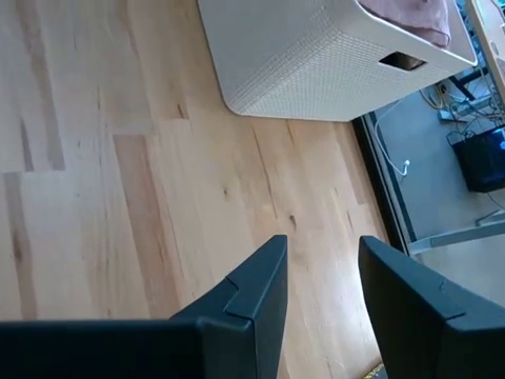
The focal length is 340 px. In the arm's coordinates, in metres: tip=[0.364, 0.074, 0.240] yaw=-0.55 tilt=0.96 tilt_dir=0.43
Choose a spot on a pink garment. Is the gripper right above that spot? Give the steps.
Pink garment: pixel (419, 20)
Going straight down, the gripper lands at: (120, 297)
Offset right in the picture ≈ 0.198 m
Offset up in the picture ≈ 0.284 m
Picture right, in the arm's axes = (cos(yaw), sin(yaw)) = (cos(-0.55), sin(-0.55)) = (0.853, -0.523)
Picture up, in the arm's axes = (-sin(yaw), cos(yaw)) = (0.523, 0.853)
Move = offset right · picture right + offset up · picture up = 0.198 · (0.853, -0.523) + 0.284 · (0.523, 0.853) = (0.317, 0.139) m
Goal = tip + move = (0.364, 0.074) + (0.317, 0.139) = (0.681, 0.213) m
Length of the move = √(0.317² + 0.139²) = 0.346 m
Lined up (within 0.02 m)? 0.346 ≥ 0.02, so no
